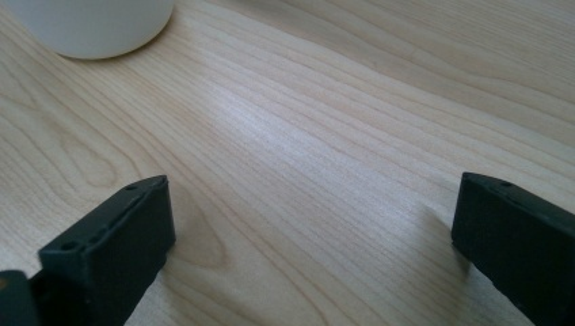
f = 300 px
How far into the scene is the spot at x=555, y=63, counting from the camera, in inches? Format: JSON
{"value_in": 5.2}

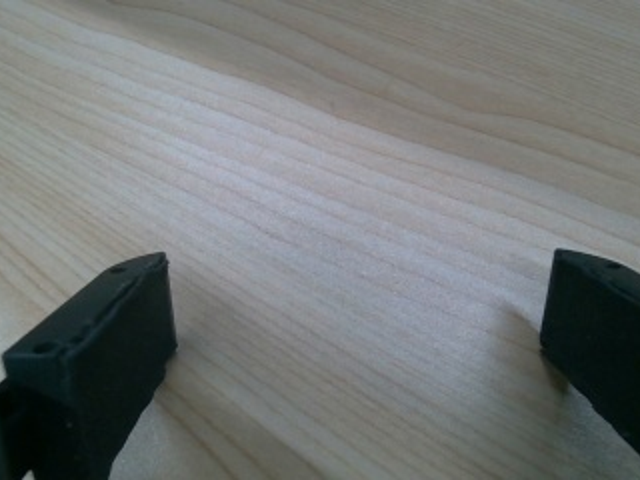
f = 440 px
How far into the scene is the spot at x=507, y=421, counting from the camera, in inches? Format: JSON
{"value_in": 3.6}

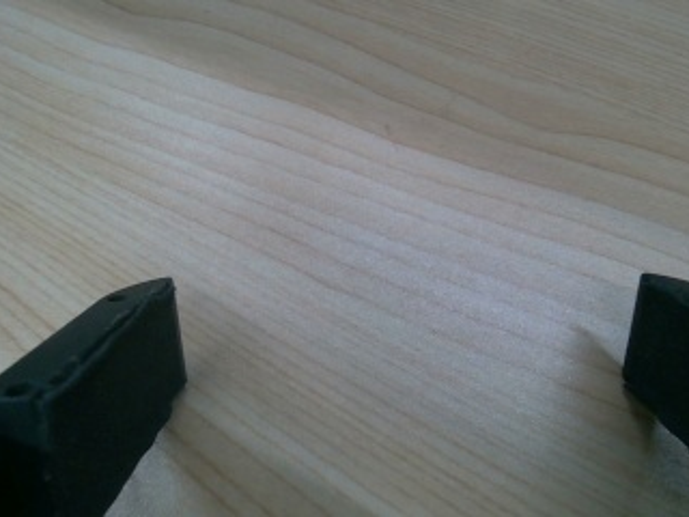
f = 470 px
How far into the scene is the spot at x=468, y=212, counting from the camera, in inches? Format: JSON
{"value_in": 4.5}

